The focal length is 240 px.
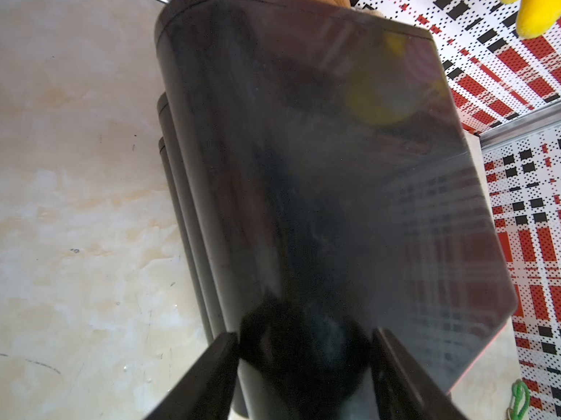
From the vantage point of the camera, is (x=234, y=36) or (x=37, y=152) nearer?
(x=234, y=36)

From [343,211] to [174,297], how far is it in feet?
0.635

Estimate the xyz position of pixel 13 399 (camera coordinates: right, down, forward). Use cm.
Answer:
(-18.3, 12.2, 18.7)

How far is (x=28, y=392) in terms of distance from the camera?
191mm

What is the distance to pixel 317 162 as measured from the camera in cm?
10.8

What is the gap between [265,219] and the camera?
93mm

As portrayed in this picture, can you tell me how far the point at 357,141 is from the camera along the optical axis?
0.400 ft

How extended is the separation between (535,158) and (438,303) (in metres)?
0.640

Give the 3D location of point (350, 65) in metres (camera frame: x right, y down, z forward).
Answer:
(0.039, -0.075, 0.130)

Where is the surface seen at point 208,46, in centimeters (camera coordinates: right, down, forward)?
(-3.0, -6.4, 10.4)

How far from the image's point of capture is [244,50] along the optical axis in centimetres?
10.5

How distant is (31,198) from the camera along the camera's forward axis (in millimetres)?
209

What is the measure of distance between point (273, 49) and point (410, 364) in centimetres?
12.7

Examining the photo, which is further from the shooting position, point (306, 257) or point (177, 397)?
point (306, 257)

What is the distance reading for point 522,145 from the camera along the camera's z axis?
0.521 meters

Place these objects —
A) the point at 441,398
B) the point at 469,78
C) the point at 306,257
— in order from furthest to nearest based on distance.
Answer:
the point at 469,78, the point at 306,257, the point at 441,398

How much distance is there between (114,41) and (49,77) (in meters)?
0.066

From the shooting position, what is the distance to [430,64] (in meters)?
0.169

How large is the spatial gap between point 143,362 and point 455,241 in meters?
0.256

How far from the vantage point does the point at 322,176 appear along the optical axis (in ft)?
0.353

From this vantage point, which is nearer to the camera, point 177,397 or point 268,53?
point 177,397

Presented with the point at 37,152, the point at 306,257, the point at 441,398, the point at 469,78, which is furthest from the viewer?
the point at 469,78

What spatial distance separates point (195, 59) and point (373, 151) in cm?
9.3
